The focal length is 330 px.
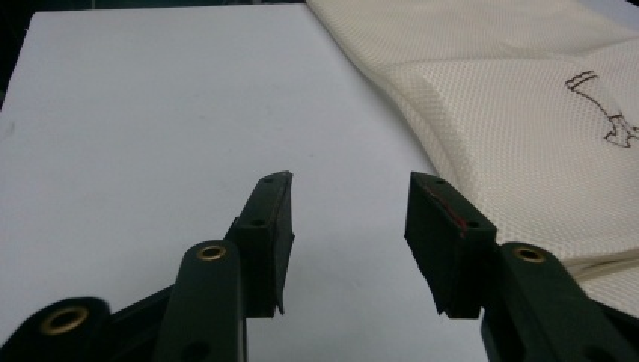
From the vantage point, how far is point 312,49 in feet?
1.004

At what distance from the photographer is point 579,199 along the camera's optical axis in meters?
0.217

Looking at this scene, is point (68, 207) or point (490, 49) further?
point (490, 49)

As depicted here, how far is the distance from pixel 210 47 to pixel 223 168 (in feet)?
0.474

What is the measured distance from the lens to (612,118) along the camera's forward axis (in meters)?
0.271

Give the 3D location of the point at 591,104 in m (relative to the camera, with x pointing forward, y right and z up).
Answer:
(0.275, 0.230, 0.065)

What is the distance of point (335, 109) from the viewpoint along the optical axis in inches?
9.91

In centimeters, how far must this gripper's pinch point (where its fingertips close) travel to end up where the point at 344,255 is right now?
6.8

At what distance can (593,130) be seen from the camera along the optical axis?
0.265m

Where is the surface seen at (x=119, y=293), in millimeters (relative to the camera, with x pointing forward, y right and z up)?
(148, -91, -51)

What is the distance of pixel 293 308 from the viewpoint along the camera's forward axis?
0.503 feet

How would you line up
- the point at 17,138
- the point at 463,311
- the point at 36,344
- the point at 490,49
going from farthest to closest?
the point at 490,49 → the point at 17,138 → the point at 463,311 → the point at 36,344

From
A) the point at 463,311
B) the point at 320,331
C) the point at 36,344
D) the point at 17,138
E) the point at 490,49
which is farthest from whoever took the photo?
the point at 490,49

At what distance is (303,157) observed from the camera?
21.5 cm

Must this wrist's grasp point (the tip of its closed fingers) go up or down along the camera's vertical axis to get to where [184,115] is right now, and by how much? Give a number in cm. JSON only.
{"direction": "up", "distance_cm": 5.4}

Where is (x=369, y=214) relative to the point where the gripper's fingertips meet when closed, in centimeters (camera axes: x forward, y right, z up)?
(7.9, 2.0, -1.2)

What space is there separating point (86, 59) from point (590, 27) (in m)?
0.566

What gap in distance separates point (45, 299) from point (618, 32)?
0.628 m

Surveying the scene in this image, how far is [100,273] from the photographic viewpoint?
15.3cm

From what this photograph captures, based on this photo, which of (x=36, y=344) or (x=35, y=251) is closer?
(x=36, y=344)

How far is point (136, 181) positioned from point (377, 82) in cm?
19.0

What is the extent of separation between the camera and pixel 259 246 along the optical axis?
0.074 metres

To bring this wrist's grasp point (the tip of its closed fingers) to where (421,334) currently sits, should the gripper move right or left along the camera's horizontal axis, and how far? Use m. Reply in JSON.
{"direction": "right", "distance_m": 0.038}

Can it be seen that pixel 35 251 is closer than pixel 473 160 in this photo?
Yes

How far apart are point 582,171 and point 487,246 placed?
0.731 ft

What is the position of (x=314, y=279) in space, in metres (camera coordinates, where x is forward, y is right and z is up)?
(0.163, -0.003, -0.049)

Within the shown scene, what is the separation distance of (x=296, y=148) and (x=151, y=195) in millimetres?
92
